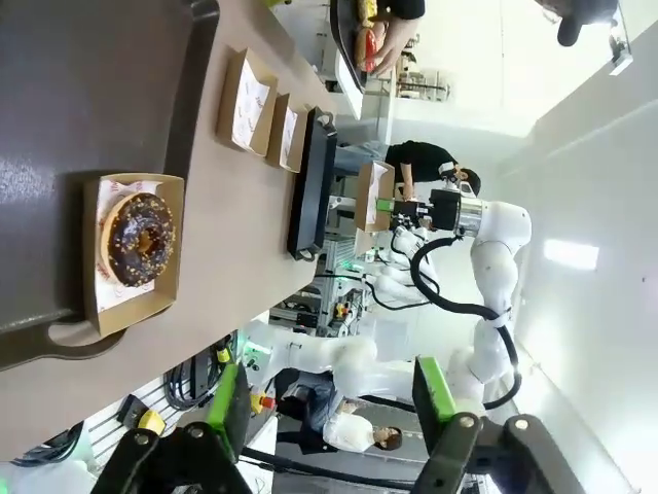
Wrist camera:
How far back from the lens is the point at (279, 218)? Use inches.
32.1 in
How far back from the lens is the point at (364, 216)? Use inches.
28.5 in
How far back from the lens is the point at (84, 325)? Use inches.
11.8 in
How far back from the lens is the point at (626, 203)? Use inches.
78.6 in
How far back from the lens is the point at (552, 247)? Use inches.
121.7 in
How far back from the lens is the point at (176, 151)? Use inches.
15.6 in
